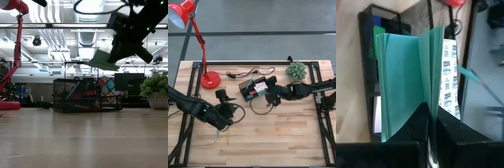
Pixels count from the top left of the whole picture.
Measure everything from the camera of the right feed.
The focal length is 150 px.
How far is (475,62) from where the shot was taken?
2581 mm

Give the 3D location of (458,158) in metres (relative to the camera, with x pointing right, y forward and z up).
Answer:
(0.015, 0.057, -0.028)

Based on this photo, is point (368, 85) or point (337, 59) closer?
point (337, 59)

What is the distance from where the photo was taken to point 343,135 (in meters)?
0.201

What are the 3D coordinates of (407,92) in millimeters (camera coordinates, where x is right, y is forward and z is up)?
(-8, 103, -6)

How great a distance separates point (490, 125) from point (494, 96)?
0.616 meters

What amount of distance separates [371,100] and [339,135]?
61 millimetres

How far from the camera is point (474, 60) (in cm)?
256.9

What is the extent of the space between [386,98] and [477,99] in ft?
8.738

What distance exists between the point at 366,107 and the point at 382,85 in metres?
0.147

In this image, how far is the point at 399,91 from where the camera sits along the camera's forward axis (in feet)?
0.330

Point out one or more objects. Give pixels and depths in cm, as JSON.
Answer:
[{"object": "teal notebook", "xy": [404, 79], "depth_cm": 10.1}]

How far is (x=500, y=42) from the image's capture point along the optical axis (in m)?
3.414

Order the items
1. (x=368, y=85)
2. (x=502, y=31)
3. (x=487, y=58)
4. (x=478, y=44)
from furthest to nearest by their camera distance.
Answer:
(x=502, y=31)
(x=487, y=58)
(x=478, y=44)
(x=368, y=85)

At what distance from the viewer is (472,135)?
0.063m

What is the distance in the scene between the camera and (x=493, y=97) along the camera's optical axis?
3.115 m

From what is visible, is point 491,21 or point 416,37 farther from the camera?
point 491,21

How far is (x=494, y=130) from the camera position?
9.912 feet
